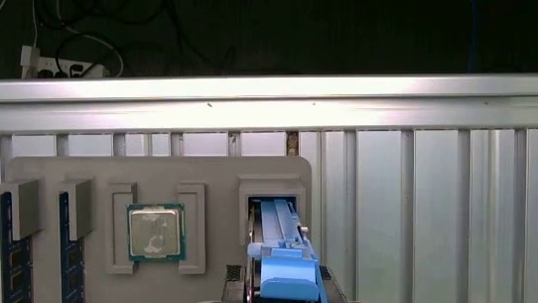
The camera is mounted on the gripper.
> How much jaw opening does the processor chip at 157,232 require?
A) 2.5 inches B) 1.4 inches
B)
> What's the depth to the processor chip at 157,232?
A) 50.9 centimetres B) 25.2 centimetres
B)
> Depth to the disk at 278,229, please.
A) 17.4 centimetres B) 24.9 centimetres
A)
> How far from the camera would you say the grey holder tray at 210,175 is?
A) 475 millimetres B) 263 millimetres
B)
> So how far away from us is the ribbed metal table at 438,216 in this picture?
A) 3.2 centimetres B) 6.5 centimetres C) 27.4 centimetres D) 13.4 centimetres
C)
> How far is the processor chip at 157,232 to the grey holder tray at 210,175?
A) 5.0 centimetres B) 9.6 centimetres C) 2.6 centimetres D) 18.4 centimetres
A)
